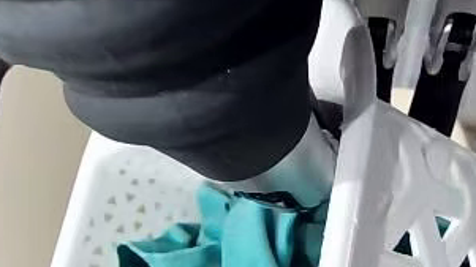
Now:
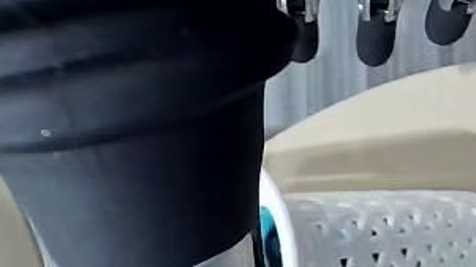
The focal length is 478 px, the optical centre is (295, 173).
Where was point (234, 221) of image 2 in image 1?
on the gripper
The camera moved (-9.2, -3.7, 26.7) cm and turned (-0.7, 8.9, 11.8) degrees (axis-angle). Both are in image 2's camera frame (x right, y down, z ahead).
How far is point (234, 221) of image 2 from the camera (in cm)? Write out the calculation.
In image 1: it moves with the camera, so can't triangulate
Depth by eye ≈ 6.9 cm
